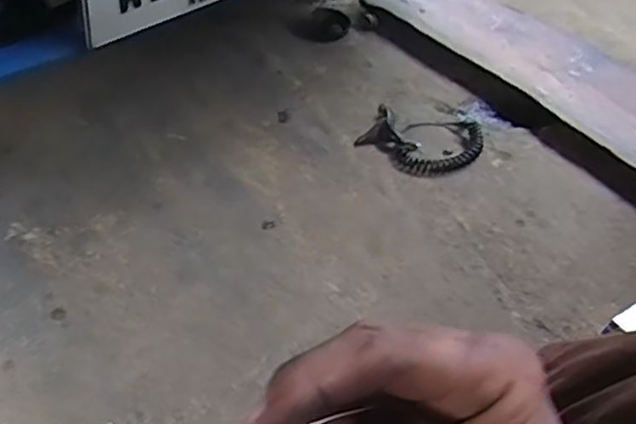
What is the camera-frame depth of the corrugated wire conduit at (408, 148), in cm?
121.3
